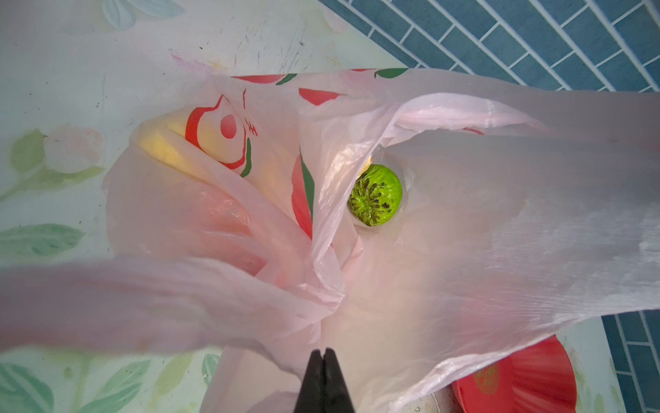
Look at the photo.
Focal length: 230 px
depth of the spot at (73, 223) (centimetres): 19.5
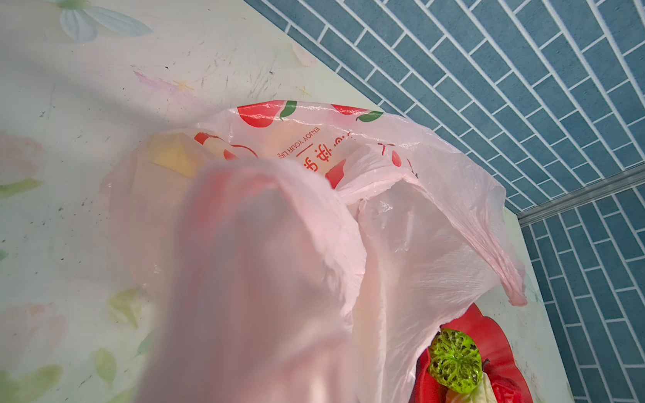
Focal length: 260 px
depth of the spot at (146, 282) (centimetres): 22.9
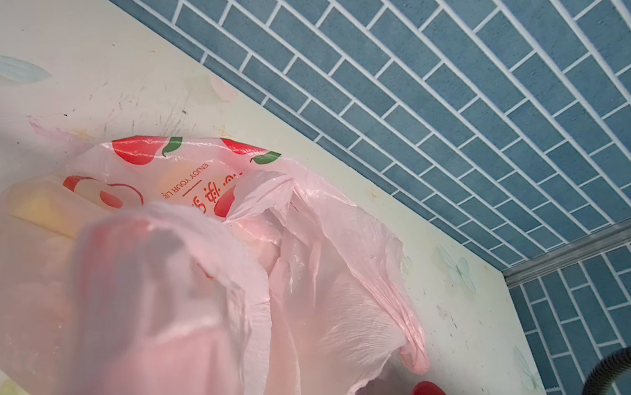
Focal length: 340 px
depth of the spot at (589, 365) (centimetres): 80.6
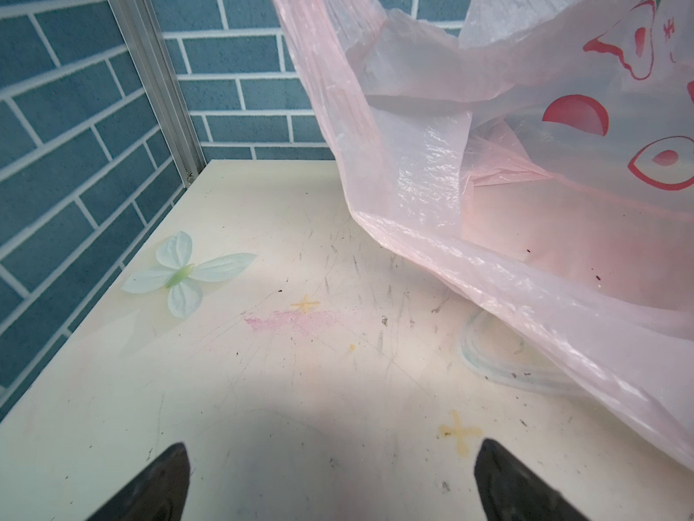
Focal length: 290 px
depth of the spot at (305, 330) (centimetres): 22.4
